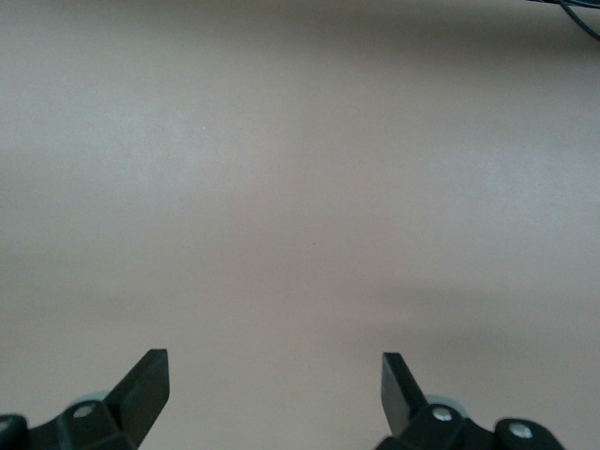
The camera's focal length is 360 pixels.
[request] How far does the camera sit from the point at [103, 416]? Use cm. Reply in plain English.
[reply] The camera sees the point at [103, 416] at a depth of 10.6 centimeters.
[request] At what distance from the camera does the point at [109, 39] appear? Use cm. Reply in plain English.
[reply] The estimated depth of the point at [109, 39] from the camera is 54.6 centimeters.
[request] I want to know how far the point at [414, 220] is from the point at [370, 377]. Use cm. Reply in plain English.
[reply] The estimated distance from the point at [370, 377] to the point at [414, 220] is 25.9 centimeters.
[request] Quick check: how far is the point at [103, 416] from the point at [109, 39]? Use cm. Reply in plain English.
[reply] A string stretched from the point at [103, 416] to the point at [109, 39] would measure 60.4 centimeters.
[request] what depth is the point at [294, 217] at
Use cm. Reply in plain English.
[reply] In this image, the depth of the point at [294, 217] is roughly 56.3 centimeters.
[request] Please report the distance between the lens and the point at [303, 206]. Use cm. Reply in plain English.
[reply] The camera sees the point at [303, 206] at a depth of 56.2 centimeters.
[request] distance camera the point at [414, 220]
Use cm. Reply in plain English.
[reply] The camera is separated from the point at [414, 220] by 56.2 centimeters.
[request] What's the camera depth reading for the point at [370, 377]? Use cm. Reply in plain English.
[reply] Relative to the camera, the point at [370, 377] sits at a depth of 57.7 centimeters.
